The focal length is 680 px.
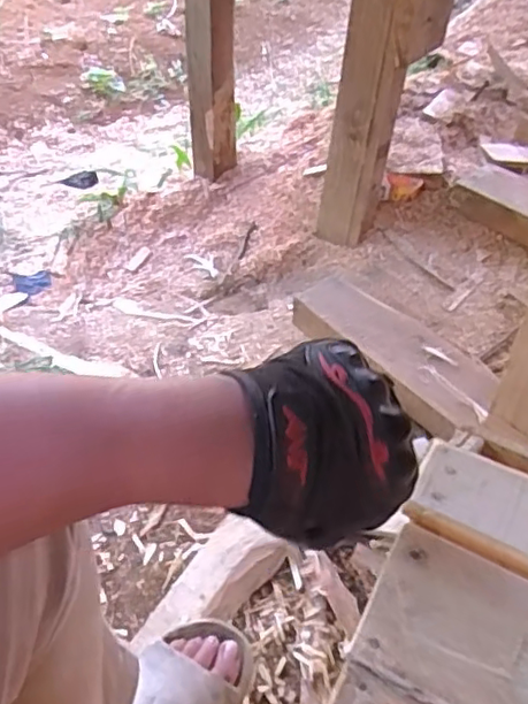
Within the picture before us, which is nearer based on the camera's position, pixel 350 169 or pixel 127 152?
pixel 350 169

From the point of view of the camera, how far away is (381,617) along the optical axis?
412 mm

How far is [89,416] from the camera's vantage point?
0.963 feet

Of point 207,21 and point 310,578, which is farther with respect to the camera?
point 207,21

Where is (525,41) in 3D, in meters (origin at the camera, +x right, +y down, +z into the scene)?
(0.768, -0.914, 2.004)

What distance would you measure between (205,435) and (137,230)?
138.1 centimetres

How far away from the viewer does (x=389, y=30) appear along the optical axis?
106.9 centimetres

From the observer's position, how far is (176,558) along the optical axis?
88.8 centimetres

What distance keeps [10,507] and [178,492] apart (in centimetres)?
7.6

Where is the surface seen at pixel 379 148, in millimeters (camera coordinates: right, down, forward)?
(211, -374, 1250)

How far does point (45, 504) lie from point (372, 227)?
1150 millimetres

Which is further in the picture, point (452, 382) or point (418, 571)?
point (452, 382)

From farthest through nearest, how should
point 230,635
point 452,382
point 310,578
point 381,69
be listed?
point 381,69 → point 452,382 → point 310,578 → point 230,635

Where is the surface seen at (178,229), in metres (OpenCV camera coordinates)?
(-0.204, -0.293, 1.606)

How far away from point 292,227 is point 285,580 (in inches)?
32.31

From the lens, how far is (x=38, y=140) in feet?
7.586

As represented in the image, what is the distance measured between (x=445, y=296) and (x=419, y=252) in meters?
0.124

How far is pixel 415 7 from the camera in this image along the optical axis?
1.017 m

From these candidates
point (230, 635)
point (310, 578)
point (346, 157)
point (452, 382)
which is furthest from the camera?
point (346, 157)

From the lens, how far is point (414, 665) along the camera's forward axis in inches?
15.49

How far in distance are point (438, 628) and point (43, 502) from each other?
241 millimetres

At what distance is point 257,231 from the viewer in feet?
4.964

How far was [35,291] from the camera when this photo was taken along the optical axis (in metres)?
1.630
